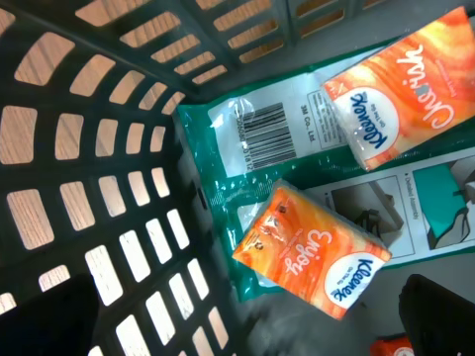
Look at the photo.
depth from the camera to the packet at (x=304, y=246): 17.9cm
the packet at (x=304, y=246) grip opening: 7.1cm
